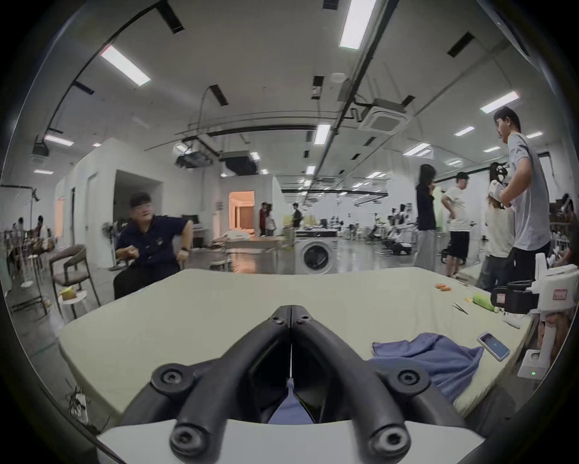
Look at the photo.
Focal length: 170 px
> closest to cam between the spot at (312, 189) and the spot at (249, 90)?
[a] the spot at (312, 189) [b] the spot at (249, 90)
[b]
> If I drew a straight line from the spot at (249, 90) to the spot at (350, 183), how long would it be?
[a] 6.50 m [b] 9.58 m
[a]
> Work out how far the spot at (152, 295) is from the camera's viewpoint.
[a] 1.16 m [b] 0.67 m
[b]
> I'd like the distance from the camera to the spot at (350, 183).
[a] 17.06 m [b] 8.43 m
[b]
> dist the spot at (152, 295) to the spot at (357, 147)?
[a] 10.01 m [b] 20.03 m
[a]
> Please tell me the depth of the spot at (177, 269) as seen from the camera.
[a] 0.37 m [b] 0.71 m [c] 1.37 m [d] 0.19 m
[c]
> Depth reading at the spot at (357, 147)?
[a] 8.18 m [b] 12.38 m
[a]
> What is the direct line distance between the spot at (312, 189) and the spot at (177, 269)?
[a] 7.87 m [b] 5.08 m [c] 12.20 m
[a]
